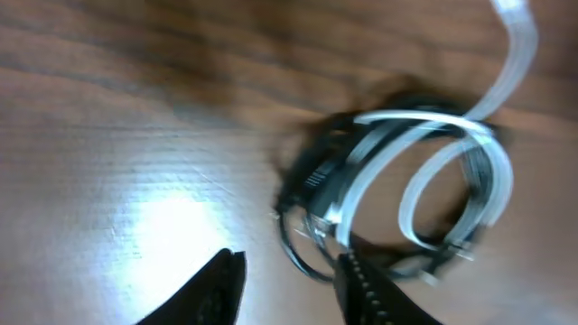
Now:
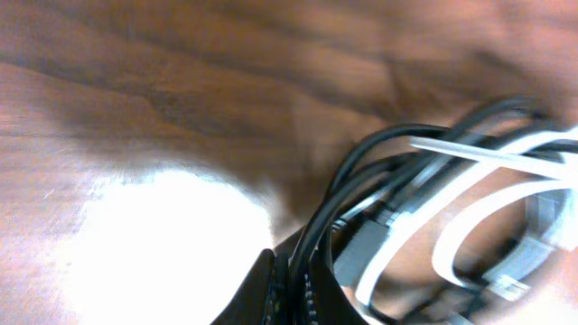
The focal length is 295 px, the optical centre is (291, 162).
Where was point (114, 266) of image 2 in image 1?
[137, 234]
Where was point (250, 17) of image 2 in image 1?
[241, 46]
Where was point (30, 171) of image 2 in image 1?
[82, 156]
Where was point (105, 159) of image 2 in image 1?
[135, 147]
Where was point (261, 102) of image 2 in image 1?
[249, 106]
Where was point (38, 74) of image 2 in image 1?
[95, 86]
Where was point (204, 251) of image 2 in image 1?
[207, 223]
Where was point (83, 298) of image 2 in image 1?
[112, 261]
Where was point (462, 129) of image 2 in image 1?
[404, 126]
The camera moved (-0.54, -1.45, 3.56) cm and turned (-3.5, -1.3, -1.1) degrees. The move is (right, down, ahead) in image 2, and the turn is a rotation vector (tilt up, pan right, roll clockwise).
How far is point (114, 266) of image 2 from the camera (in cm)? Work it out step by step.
In image 1: (137, 234)
Lens distortion: small
Corrected for the turn = (137, 234) rotated by (3.5, 1.3, 1.1) degrees = (146, 212)
Disparity in y = 212 − 266 = -54 px
Pixels from centre = 212 − 162 = 50 px
Depth = (focal length × move down − pixels from centre × move ahead) / disparity = (295 × (-1.45) − 50 × 3.56) / (-54) = (-427.75 − 178) / (-54) = -605.75 / (-54) = 11.2 cm
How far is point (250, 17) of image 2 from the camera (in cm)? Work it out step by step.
In image 1: (241, 46)
Lens distortion: small
Corrected for the turn = (241, 46) rotated by (3.5, 1.3, 1.1) degrees = (249, 24)
Disparity in y = 24 − 17 = 7 px, too small to triangulate
Depth by eye ≈ 8.8 cm
